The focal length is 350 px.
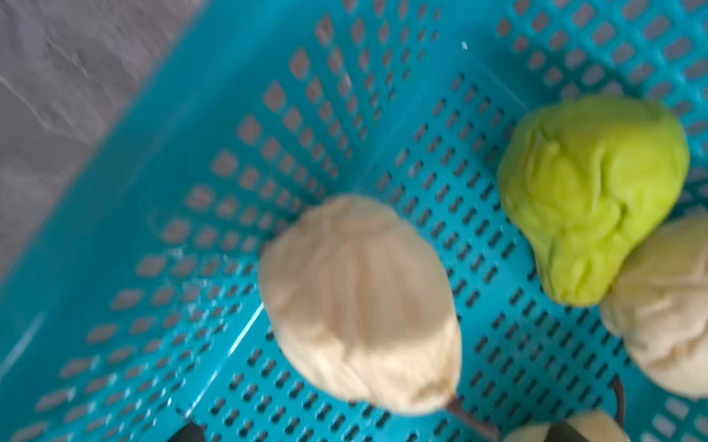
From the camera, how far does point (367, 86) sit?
13.4cm

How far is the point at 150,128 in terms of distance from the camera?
0.259 ft

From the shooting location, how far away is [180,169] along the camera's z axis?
87 millimetres

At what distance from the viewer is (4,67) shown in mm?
185

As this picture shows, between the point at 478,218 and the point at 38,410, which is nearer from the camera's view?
the point at 38,410

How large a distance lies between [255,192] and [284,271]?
31 mm

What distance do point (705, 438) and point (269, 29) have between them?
23.7 centimetres

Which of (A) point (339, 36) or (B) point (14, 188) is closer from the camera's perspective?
(A) point (339, 36)

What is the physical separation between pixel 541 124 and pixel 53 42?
22.8cm

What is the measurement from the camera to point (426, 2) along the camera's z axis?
131 millimetres

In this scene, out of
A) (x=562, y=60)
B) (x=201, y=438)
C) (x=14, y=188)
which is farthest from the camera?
(x=14, y=188)

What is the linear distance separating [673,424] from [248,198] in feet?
0.735

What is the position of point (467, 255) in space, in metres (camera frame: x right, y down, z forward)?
(0.059, 0.017, 0.176)

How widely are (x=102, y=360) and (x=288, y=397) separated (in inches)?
3.72

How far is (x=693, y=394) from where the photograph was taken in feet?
0.447

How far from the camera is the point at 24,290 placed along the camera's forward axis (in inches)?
3.09

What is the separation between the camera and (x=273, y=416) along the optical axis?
0.181 meters

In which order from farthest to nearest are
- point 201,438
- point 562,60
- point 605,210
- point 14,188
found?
1. point 14,188
2. point 562,60
3. point 605,210
4. point 201,438

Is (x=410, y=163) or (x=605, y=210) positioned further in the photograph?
(x=410, y=163)

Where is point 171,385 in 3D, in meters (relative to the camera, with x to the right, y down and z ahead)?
(-0.082, 0.071, 0.162)

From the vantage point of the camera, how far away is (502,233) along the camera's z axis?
0.579 ft

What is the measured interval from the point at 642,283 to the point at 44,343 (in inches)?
7.92

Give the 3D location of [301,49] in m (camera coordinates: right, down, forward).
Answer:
(-0.013, -0.041, 0.094)
